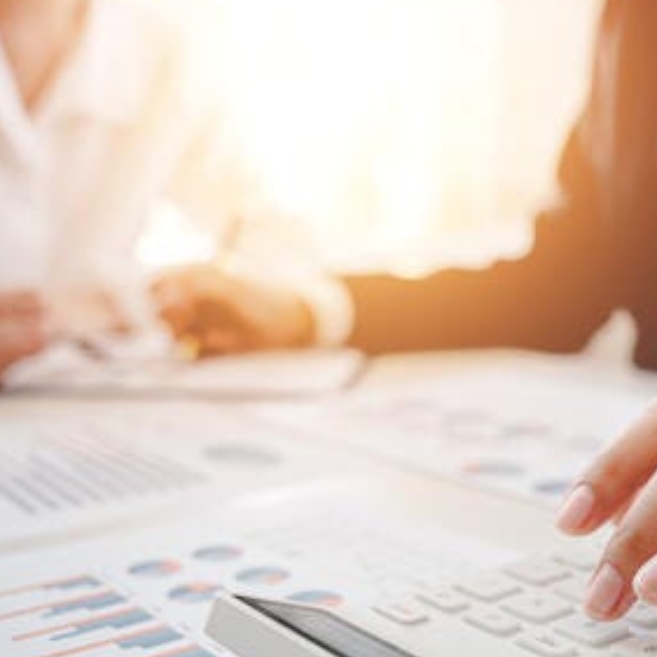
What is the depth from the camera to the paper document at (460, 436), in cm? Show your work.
Opposite edges: (271, 411), (600, 454)
Actual size across the view ≈ 23.7 cm
Apparent size = √((600 - 271)² + (454 - 411)²) = 332 px
Focal length ≈ 1090 px
Depth = focal length · actual size / apparent size = 1090 · 23.7 / 332 = 77.8 cm
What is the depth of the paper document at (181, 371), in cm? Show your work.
Opposite edges: (13, 368), (361, 373)
Actual size across the view ≈ 31.2 cm
Apparent size = √((361 - 13)² + (373 - 368)²) = 348 px
Depth = focal length · actual size / apparent size = 1090 · 31.2 / 348 = 97.7 cm
